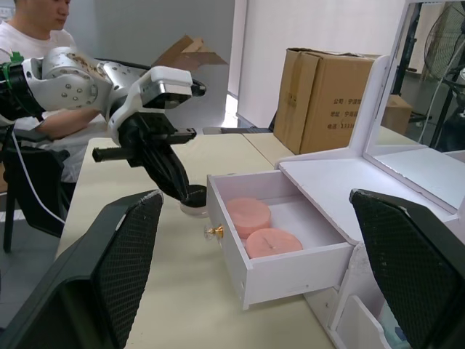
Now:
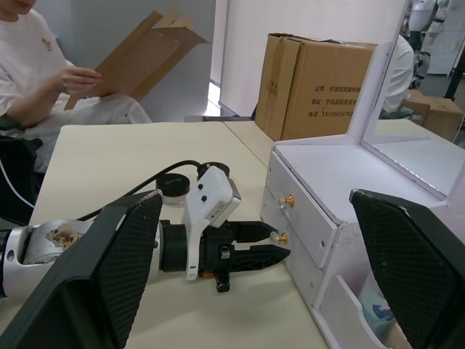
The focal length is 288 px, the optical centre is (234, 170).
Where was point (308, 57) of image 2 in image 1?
[327, 71]
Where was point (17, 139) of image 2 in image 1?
[46, 150]
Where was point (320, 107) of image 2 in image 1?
[338, 120]
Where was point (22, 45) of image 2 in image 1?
hidden
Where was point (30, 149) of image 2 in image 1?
[58, 160]
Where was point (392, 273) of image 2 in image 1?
on the gripper
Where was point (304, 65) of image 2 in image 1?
[322, 79]
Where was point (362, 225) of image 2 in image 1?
on the gripper
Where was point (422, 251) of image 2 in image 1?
on the gripper
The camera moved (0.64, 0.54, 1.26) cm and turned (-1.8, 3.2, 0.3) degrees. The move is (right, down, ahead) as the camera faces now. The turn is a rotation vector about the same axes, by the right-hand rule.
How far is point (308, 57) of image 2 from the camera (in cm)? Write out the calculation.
Match in image 1: (327, 71)
Lens distortion: small
Without the rotation = (327, 71) rotated by (1.8, -3.2, -0.3) degrees = (310, 62)
Shift in y = 62 - 57 = 5 px, too small to triangulate
Estimated depth ≈ 57.9 cm
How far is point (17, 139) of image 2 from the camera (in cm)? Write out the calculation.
Match in image 1: (46, 150)
Lens distortion: too large to triangulate
Estimated depth ≈ 82.8 cm
